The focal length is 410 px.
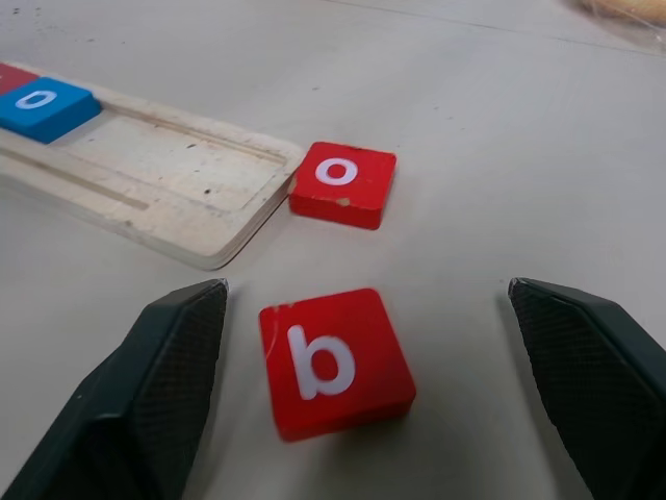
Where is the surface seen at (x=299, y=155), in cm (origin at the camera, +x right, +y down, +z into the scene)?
(-1.0, -3.3, 14.3)

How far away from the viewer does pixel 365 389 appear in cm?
8.8

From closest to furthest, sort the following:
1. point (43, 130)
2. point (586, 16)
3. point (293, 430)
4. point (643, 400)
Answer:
point (643, 400)
point (293, 430)
point (43, 130)
point (586, 16)

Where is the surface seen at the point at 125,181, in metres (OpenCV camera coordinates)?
(-0.068, -0.023, 0.138)

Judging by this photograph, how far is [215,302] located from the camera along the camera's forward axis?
9.2cm

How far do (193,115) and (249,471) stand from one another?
0.128 m

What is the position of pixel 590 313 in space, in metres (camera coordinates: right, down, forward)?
(0.046, 0.011, 0.072)

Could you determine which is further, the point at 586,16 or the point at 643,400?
the point at 586,16

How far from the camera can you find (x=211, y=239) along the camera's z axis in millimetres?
121

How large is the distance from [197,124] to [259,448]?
0.120 meters

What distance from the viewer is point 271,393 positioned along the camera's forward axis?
87 millimetres

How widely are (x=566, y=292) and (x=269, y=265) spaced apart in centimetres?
7.4

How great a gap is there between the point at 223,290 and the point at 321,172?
52mm

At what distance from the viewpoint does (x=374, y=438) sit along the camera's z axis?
8.8cm

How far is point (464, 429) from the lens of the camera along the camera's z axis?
8.7 centimetres

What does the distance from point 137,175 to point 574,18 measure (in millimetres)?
245

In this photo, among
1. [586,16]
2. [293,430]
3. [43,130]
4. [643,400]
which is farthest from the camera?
[586,16]

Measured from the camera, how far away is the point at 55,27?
0.732 ft

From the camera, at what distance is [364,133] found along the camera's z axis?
6.12 inches

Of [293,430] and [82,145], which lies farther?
[82,145]

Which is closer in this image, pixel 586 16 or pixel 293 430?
pixel 293 430

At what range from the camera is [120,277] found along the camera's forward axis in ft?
0.372
